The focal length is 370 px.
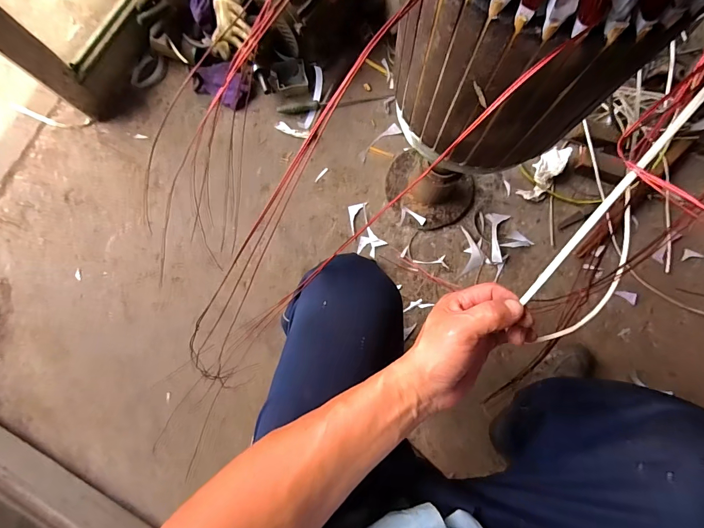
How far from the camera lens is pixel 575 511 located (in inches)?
14.54

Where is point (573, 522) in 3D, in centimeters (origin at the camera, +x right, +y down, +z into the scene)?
(22.0, 25.6, 36.3)

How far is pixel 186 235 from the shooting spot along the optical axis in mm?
865

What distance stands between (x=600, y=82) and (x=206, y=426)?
875 millimetres

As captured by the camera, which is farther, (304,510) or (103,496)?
(103,496)

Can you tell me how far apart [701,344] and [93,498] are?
4.333 ft

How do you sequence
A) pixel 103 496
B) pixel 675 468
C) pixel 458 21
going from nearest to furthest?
pixel 458 21
pixel 675 468
pixel 103 496

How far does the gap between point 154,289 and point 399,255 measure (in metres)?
0.574

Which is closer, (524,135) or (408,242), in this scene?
(524,135)

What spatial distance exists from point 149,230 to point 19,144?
402 mm

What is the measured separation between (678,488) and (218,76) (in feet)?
3.462

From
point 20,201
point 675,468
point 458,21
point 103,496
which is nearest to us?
point 458,21

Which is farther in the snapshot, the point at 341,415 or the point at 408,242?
the point at 408,242

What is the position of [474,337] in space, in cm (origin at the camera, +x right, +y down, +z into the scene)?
(9.8, 5.9, 29.2)

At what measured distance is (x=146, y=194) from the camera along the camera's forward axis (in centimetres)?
87.1

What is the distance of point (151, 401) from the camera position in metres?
0.825

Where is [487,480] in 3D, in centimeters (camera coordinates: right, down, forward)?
(15.7, 25.2, 42.5)

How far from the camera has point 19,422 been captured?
2.611ft

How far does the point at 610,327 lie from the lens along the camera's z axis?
2.707 feet

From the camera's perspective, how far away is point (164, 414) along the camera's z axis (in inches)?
31.91

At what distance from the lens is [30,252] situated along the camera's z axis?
84.8 cm

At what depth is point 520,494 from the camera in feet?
1.321

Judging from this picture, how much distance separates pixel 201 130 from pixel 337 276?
71.6cm
